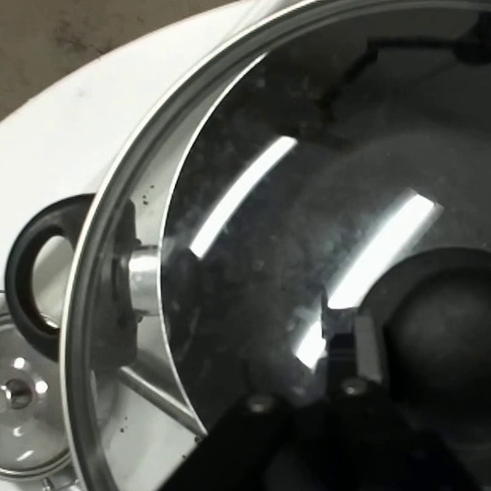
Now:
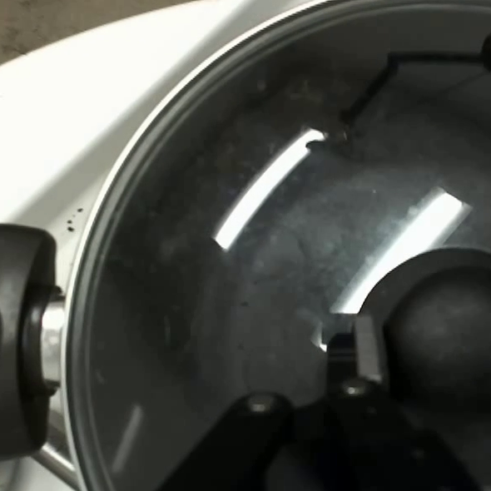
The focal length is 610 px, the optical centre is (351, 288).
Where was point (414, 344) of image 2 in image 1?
moved
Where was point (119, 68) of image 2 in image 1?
[175, 63]
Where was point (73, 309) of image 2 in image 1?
[163, 258]
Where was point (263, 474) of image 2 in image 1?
on the gripper
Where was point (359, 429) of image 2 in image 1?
on the gripper
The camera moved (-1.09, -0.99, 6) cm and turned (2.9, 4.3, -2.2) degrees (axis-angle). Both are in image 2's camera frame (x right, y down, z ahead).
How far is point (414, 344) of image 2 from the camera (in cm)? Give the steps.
Match in image 1: it moved, so can't triangulate
Depth: about 15.9 cm
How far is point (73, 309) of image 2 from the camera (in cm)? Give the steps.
Match in image 1: (163, 258)
Lens distortion: small
Without the rotation = (163, 258) rotated by (-2.9, -4.3, 2.2) degrees = (113, 280)
Disparity in x = 113 - 73 = 40 px
Pixels from centre = 113 - 351 = -238 px
Depth = (focal length * move right - pixels from centre * move ahead) / disparity = (610 * (-1.09) - (-238) * 6) / 40 = (-664.9 - (-1428)) / 40 = 763.1 / 40 = 19.1 cm
